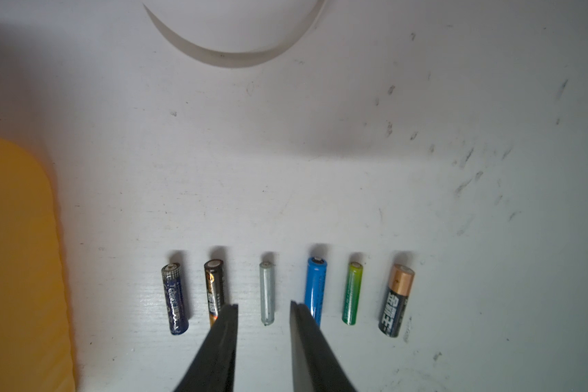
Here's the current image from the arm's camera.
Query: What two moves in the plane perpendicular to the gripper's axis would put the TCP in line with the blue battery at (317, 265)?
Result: 3.9 cm to the right / 3.3 cm down.
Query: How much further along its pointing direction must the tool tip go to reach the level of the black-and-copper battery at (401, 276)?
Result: 5.9 cm.
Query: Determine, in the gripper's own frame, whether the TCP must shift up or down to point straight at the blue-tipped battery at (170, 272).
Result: Down.
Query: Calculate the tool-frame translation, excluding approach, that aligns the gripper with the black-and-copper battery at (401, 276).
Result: 10.0 cm to the right / 4.1 cm down.
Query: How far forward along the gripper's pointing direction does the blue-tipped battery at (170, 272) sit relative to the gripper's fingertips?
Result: 5.7 cm.
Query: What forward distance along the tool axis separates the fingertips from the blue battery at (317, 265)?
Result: 6.1 cm.
